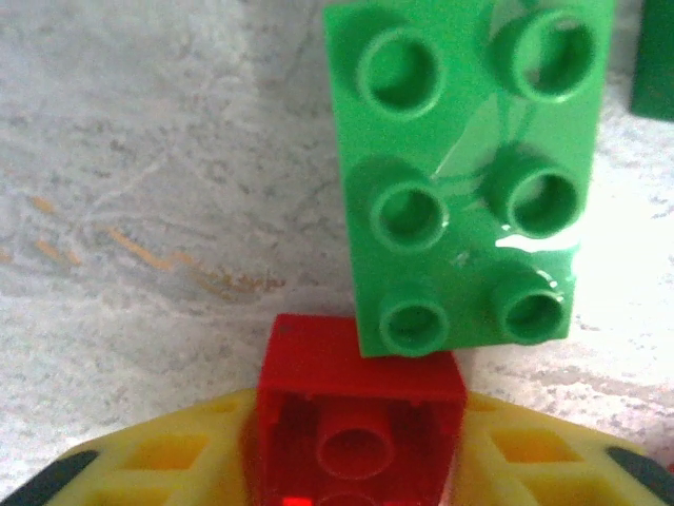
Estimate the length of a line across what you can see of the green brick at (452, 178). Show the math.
Physical size ≈ 3.1 cm
Endpoints: (341, 178), (591, 178)
Apparent size = 591 - 341 = 250 px
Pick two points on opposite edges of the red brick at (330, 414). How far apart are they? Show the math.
Physical size ≈ 3.3 cm
Endpoints: (256, 407), (460, 427)
Apparent size = sqrt((460 - 256)^2 + (427 - 407)^2) = 205 px
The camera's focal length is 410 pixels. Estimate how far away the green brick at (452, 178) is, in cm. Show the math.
Distance = focal length * physical size / apparent size = 410 * 3.1 / 250 = 5.1 cm
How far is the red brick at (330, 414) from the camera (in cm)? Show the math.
Distance = focal length * physical size / apparent size = 410 * 3.3 / 205 = 6.6 cm
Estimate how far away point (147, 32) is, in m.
0.06
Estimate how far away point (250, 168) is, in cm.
7.0
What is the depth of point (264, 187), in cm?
7.2
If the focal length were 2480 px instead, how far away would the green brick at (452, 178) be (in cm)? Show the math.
Distance = focal length * physical size / apparent size = 2480 * 3.1 / 250 = 30.8 cm
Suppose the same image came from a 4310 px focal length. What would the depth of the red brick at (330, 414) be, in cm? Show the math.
Distance = focal length * physical size / apparent size = 4310 * 3.3 / 205 = 69.4 cm
